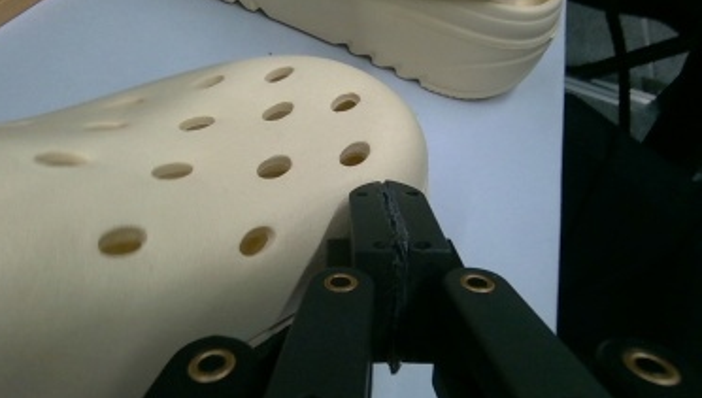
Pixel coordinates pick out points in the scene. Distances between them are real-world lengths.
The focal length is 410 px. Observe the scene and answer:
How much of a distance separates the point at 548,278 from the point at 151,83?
0.196 meters

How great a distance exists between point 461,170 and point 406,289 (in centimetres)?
12.7

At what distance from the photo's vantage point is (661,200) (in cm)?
29.9

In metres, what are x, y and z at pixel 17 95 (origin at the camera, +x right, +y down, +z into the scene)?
(-0.155, -0.048, 0.186)

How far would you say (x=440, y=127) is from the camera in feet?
0.688

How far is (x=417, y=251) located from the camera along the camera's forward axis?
0.261ft

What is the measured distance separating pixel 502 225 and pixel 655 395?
0.444ft

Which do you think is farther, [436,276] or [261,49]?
[261,49]

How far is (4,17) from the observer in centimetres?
20.9

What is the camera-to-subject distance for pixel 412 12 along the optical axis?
0.197 meters

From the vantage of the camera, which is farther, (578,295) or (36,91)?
(578,295)

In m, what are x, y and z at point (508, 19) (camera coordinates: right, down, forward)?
(0.072, -0.083, 0.186)

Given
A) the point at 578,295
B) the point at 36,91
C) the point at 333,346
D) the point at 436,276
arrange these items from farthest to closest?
the point at 578,295 > the point at 36,91 > the point at 436,276 > the point at 333,346

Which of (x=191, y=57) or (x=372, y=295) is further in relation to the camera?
(x=191, y=57)

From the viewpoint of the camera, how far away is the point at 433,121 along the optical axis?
211 millimetres

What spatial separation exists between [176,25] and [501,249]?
208mm

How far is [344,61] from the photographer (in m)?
0.228

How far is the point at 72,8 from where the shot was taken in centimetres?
22.2

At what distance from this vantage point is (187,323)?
0.089 m

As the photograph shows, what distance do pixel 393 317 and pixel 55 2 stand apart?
0.856 feet

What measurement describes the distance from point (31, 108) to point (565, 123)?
1.158ft

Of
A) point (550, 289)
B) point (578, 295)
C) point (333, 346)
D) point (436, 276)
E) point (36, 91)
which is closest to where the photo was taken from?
point (333, 346)

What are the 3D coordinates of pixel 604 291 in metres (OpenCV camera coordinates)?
(0.168, 0.061, 0.272)
